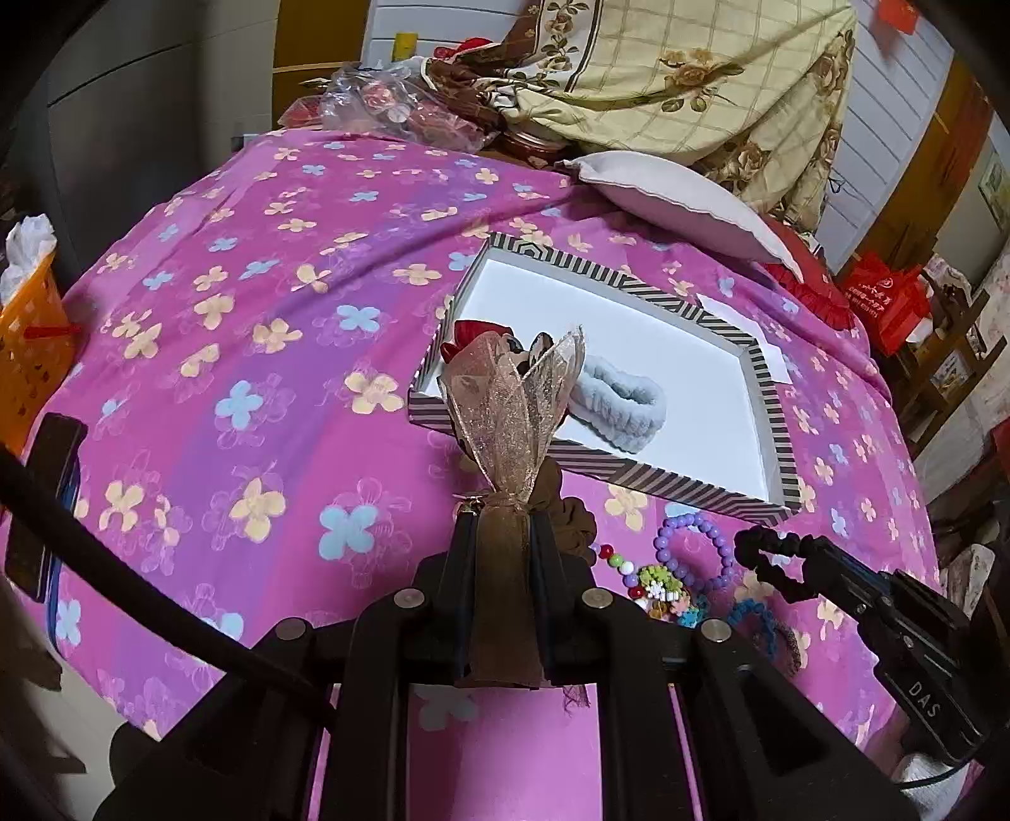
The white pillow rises 11.4 cm from the bed.
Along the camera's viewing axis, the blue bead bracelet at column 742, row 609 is 23.7 cm out.
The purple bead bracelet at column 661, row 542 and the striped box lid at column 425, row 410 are 18.8 cm apart.
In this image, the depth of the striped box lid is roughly 24.8 cm.
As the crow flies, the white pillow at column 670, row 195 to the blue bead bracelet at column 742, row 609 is 51.8 cm.
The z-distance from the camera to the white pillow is 44.8 cm.
